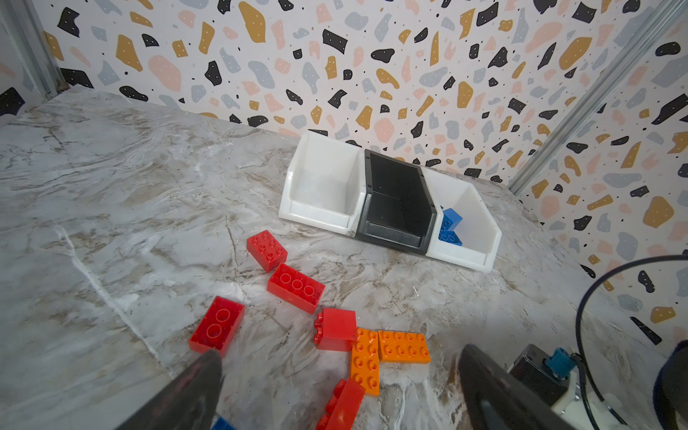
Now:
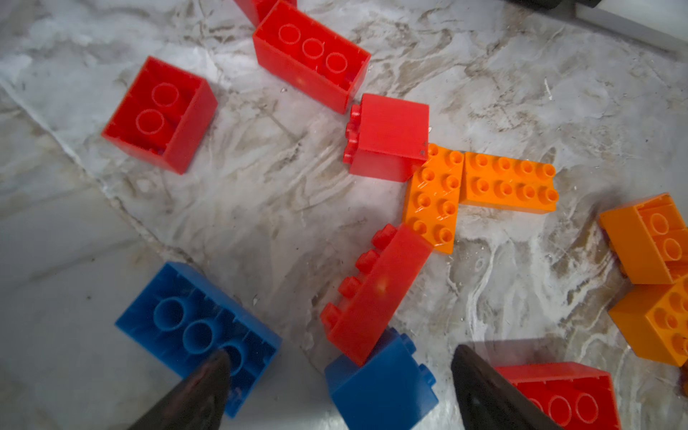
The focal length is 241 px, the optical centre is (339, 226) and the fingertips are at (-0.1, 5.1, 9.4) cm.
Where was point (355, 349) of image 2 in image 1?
out of view
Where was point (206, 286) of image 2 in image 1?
out of view
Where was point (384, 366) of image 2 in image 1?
out of view
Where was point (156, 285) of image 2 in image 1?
out of view
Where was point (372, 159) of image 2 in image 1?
[330, 341]
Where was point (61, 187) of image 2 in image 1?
[143, 375]
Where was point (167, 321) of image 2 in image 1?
out of view
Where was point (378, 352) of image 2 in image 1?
out of view
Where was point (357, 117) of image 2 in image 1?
[321, 319]
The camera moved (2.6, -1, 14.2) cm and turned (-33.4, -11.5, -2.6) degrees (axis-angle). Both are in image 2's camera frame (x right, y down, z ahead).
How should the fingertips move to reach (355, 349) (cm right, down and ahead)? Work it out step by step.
In image 1: out of view, so can't triangulate
Depth by eye ≈ 10.6 cm
Right of the camera ≈ 0.7 cm
Down from the camera ≈ 5.0 cm
Offset = (right, down, depth) − fingertips = (0.7, 5.0, 10.6) − (-0.1, 5.1, 9.4) = (0.8, -0.1, 1.2) cm
Is that point where the fingertips would close? maybe
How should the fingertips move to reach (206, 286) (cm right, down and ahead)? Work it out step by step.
In image 1: out of view, so can't triangulate
Depth by eye ≈ 11.9 cm
Right of the camera ≈ -6.6 cm
Down from the camera ≈ 2.7 cm
Offset = (right, down, depth) − fingertips = (-6.6, 2.7, 11.9) − (-0.1, 5.1, 9.4) = (-6.5, -2.4, 2.5) cm
Is that point where the fingertips would close? no
